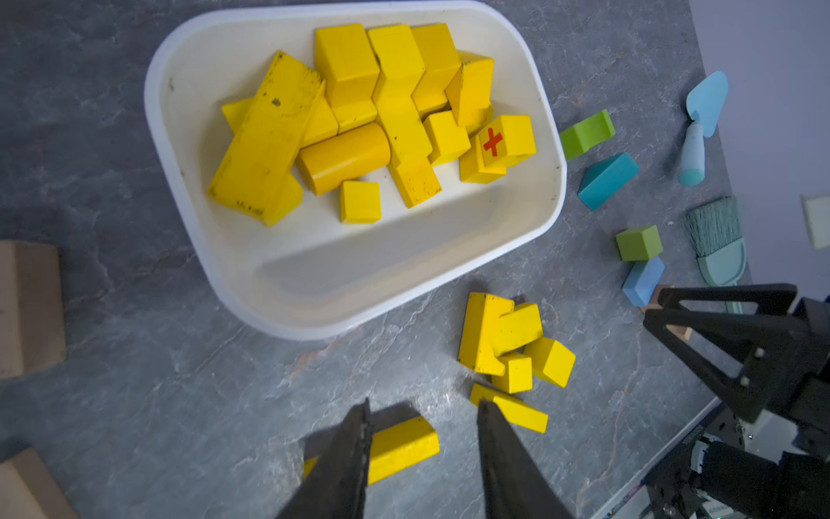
* **max dimension of the cylinder located at (343, 157):** 0.06 metres.
* **spatial distance the red-crossed cube located at (507, 139) to the white tray located at (314, 279):** 0.17 metres.
* **the cylinder located at (343, 157) depth:** 0.20 metres.
* **camera-to-white tray located at (314, 279) distance:** 0.21 metres.
